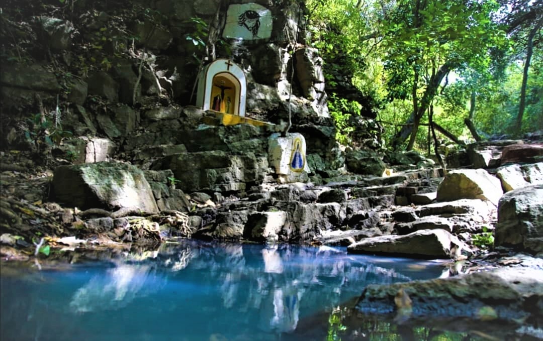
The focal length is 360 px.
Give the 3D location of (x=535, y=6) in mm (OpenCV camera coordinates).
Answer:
(9708, -6022, 13266)

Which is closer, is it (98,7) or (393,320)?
(393,320)

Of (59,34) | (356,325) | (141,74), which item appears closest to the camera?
(356,325)

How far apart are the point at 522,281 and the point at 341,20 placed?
45.0 feet

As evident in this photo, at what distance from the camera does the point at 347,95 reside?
1733 centimetres

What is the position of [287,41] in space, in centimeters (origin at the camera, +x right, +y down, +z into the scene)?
(71, -556, 1559)

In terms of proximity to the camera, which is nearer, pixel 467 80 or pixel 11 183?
pixel 11 183

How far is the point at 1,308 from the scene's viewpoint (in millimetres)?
1879

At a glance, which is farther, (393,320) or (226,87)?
(226,87)

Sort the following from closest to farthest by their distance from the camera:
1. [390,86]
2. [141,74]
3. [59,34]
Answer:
1. [59,34]
2. [141,74]
3. [390,86]

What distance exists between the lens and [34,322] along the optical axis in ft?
5.99

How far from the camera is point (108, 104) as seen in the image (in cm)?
1016

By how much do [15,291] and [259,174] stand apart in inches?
261

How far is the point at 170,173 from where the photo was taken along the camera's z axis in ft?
23.2

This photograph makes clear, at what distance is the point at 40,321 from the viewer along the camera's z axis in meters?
1.87

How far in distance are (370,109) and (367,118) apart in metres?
0.67

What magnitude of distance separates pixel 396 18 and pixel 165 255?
35.4ft

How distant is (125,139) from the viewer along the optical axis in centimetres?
974

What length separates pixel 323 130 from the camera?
38.5 ft

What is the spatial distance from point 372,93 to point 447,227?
46.0ft

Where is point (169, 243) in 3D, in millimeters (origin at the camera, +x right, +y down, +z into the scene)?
(-1430, 1019, 5047)

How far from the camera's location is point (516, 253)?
3658 millimetres

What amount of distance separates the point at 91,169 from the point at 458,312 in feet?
15.5
